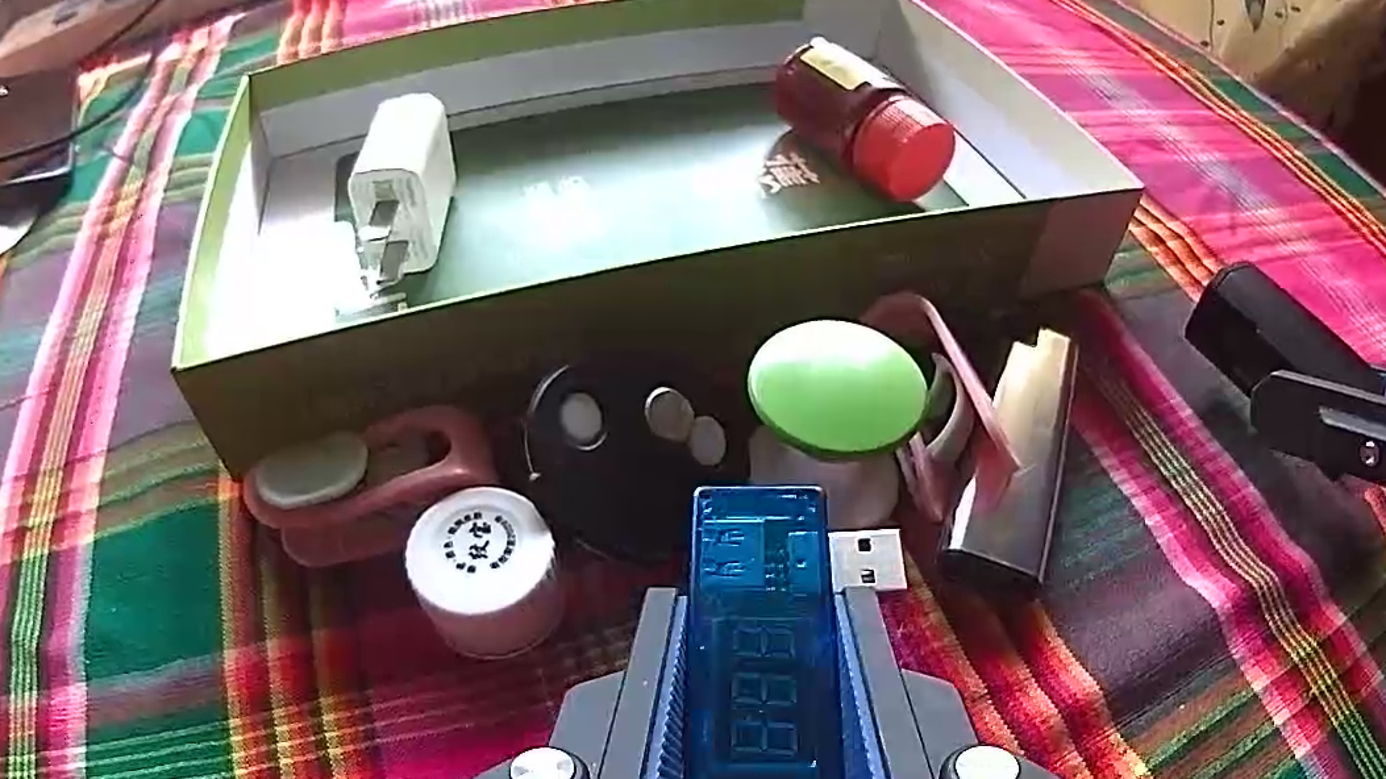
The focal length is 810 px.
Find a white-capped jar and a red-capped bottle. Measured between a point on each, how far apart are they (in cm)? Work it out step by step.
White-capped jar: at (482, 563), depth ≈ 13.0 cm
Red-capped bottle: at (868, 129), depth ≈ 22.4 cm
Difference in the image plane ≈ 13.3 cm
Depth difference = 22.4 - 13.0 = 9.4 cm
Distance = √(difference in the image plane² + depth difference²) = √(13.3² + 9.4²) = 16.3 cm
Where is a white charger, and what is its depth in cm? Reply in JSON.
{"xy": [400, 195], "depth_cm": 18.4}
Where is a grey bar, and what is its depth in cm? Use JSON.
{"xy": [1012, 471], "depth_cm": 15.7}
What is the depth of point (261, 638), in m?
0.133
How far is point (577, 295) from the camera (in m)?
0.155
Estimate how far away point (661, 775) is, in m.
0.080
